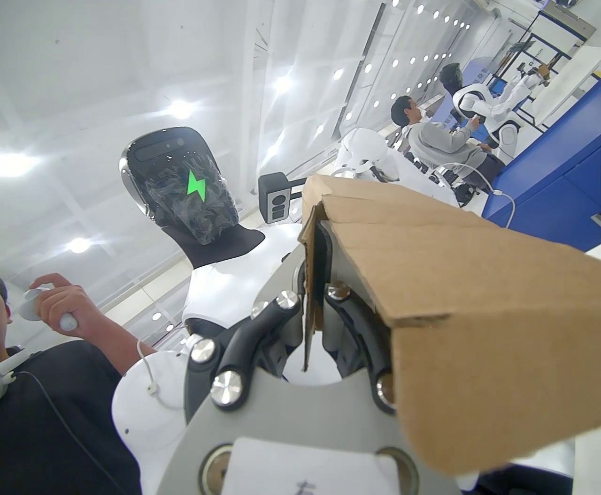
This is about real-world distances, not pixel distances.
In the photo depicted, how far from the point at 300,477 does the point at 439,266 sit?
68mm

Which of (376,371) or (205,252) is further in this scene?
(205,252)

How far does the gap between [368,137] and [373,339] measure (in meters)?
0.344

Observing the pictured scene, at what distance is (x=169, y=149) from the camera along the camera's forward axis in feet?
1.259

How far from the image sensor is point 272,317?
82 mm

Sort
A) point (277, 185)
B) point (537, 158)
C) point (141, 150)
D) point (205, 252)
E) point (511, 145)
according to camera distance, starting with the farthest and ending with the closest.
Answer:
point (511, 145) > point (537, 158) > point (205, 252) > point (141, 150) > point (277, 185)

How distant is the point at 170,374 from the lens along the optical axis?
29.6 cm

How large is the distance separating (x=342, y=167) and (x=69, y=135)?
3.889m

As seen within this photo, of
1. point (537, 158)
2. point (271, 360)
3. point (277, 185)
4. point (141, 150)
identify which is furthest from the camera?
point (537, 158)

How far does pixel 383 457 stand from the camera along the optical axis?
4.6 centimetres

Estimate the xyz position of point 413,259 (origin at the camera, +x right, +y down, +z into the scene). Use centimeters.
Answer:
(3.7, 0.8, 7.7)

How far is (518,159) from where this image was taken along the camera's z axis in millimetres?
1065

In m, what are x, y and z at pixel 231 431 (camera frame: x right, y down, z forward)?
(-0.019, 0.048, 0.051)

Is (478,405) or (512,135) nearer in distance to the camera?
(478,405)

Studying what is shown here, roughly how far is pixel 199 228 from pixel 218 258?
6.7cm

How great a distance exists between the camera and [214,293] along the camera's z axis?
0.377 meters

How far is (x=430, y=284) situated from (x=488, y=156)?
1879 mm

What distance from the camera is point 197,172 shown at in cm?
40.9

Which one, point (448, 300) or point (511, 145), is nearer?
point (448, 300)

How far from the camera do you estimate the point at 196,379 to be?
0.217ft

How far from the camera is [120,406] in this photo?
26.7cm

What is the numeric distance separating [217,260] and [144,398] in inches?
9.03

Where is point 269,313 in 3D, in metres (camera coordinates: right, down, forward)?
(-0.014, 0.029, 0.083)
